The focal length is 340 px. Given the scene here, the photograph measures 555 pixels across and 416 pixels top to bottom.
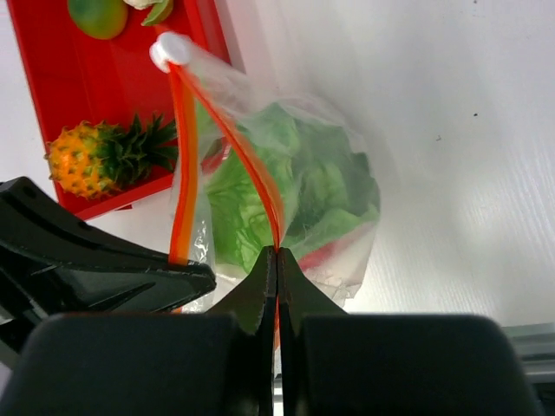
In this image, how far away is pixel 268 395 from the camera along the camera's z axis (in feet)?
0.23

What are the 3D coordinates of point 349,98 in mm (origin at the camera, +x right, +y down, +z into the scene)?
(71, -119, 354)

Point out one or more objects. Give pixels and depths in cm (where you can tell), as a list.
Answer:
- orange pineapple (95, 160): 40.0 cm
- green lettuce (294, 185)

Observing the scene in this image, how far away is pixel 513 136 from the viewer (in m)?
0.30

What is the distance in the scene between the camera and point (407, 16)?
0.32 m

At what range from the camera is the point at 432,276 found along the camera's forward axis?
13.22 inches

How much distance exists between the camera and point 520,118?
0.29 m

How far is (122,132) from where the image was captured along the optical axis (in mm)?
438

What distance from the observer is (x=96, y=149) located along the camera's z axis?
1.309 feet

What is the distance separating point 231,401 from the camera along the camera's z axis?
4.1 centimetres

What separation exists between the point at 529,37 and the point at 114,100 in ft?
1.65

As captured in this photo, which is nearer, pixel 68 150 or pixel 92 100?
pixel 68 150

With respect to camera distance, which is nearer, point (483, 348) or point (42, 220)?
point (483, 348)

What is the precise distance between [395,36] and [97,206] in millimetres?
392

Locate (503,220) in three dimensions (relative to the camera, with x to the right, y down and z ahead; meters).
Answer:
(0.202, 0.008, 0.306)

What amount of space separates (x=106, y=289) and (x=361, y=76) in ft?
0.99

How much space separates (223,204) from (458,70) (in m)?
0.26

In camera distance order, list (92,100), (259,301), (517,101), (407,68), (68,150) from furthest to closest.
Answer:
(92,100), (68,150), (407,68), (517,101), (259,301)
